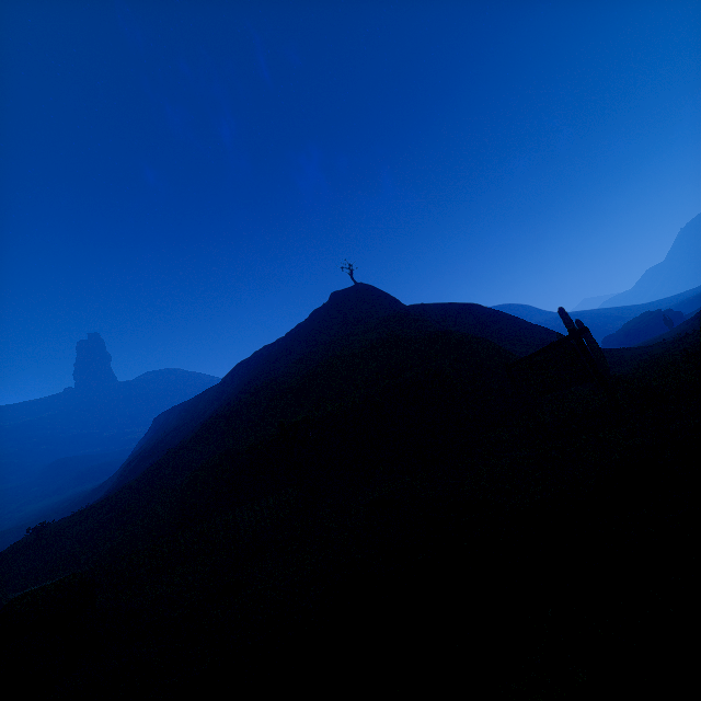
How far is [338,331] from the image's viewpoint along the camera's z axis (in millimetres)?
37688

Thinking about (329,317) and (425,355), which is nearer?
(425,355)

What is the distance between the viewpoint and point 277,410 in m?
22.2

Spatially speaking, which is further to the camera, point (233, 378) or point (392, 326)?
point (233, 378)

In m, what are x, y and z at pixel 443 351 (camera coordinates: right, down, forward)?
(4.99, 0.03, 18.91)

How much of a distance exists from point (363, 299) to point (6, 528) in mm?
78533

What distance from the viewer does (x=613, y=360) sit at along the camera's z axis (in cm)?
2655

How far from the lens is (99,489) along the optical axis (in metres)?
60.3

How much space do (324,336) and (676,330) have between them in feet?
146

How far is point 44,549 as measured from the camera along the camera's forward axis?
2091cm

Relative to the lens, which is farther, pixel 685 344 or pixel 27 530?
pixel 27 530

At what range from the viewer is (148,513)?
63.6 feet

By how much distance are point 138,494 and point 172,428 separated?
31.2 meters

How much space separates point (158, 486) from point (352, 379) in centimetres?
1538

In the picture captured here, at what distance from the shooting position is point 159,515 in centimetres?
1694

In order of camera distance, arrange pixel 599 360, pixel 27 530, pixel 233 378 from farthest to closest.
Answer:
pixel 233 378 > pixel 27 530 > pixel 599 360

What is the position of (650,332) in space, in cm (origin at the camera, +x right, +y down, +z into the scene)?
(6026, -364, 7050)

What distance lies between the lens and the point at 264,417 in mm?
22203

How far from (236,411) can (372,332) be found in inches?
481

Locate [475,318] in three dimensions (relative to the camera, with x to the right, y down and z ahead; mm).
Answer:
(13004, -3350, 36344)

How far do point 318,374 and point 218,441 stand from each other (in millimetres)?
10876

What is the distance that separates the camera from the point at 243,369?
5253cm

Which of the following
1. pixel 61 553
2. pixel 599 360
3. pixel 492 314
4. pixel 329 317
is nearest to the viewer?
pixel 599 360
